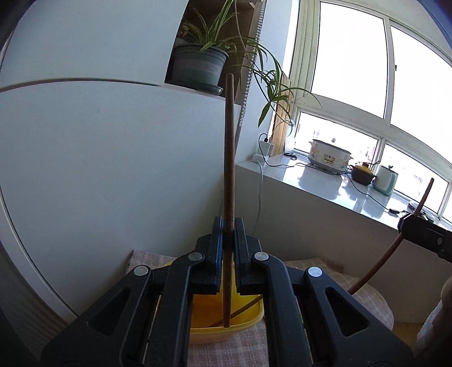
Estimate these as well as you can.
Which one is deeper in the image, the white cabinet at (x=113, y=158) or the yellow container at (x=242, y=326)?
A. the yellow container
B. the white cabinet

B

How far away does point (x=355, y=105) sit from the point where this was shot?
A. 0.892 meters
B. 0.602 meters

A

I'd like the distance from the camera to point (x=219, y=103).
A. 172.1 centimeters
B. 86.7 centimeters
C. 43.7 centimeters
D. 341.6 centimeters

C

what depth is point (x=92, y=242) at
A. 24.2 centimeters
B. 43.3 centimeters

A

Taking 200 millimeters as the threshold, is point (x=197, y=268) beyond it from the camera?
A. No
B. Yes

A

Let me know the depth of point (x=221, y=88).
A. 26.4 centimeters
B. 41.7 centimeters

B

